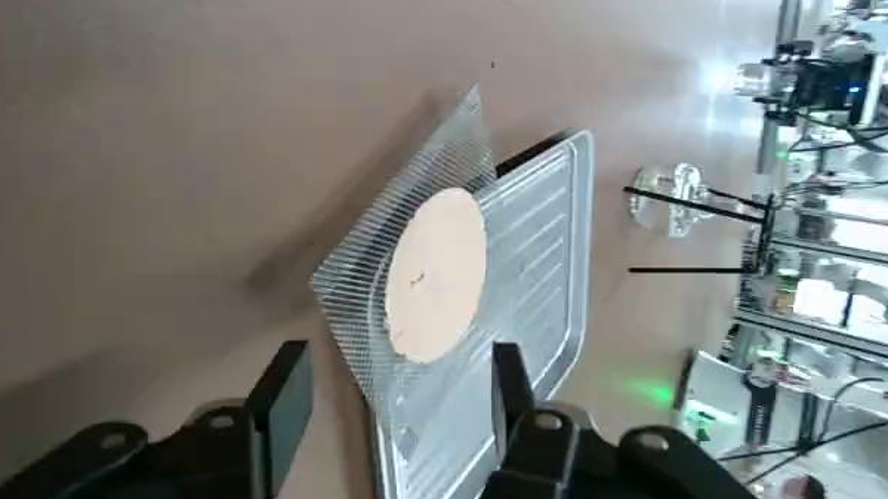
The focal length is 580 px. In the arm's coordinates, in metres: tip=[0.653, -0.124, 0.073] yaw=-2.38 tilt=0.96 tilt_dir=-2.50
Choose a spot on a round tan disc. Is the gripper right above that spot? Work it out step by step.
Round tan disc: at (440, 256)
Going straight down, the gripper lands at: (243, 304)
Gap right in the image ≈ 0.103 m
Gap up in the image ≈ -0.011 m (measured in the arm's xy plane; from this camera angle, the point appears above the landing spot)
Image right, in the arm's axes = (cos(yaw), sin(yaw)) = (cos(-2.38), sin(-2.38)) = (-0.724, -0.690)
Image up, in the arm's axes = (-sin(yaw), cos(yaw)) = (0.690, -0.724)
Move = gap right · image right + gap up · image up = 0.103 · (-0.724, -0.690) + (-0.011) · (0.690, -0.724) = (-0.082, -0.063) m
New position = tip + move = (0.653, -0.124) + (-0.082, -0.063) = (0.571, -0.187) m
Distance to move = √((-0.082)² + (-0.063)²) = 0.103 m
Lined up (within 0.02 m)? 0.103 ≥ 0.02, so no
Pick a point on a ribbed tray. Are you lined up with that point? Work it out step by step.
Ribbed tray: at (536, 211)
Going straight down, the gripper lands at: (243, 304)
Gap right in the image ≈ 0.231 m
Gap up in the image ≈ -0.020 m (measured in the arm's xy plane; from this camera angle, the point appears above the landing spot)
Image right, in the arm's axes = (cos(yaw), sin(yaw)) = (cos(-2.38), sin(-2.38)) = (-0.724, -0.690)
Image up, in the arm's axes = (-sin(yaw), cos(yaw)) = (0.690, -0.724)
Move = gap right · image right + gap up · image up = 0.231 · (-0.724, -0.690) + (-0.020) · (0.690, -0.724) = (-0.181, -0.145) m
New position = tip + move = (0.653, -0.124) + (-0.181, -0.145) = (0.472, -0.269) m
Distance to move = √((-0.181)² + (-0.145)²) = 0.232 m
Lined up (within 0.02 m)? 0.232 ≥ 0.02, so no
